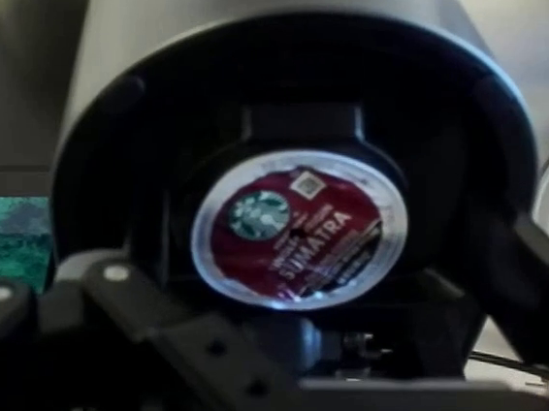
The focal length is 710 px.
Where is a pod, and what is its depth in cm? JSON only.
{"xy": [300, 230], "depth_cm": 17.1}
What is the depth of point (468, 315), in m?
0.197
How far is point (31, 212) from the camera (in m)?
0.265
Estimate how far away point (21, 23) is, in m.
0.371
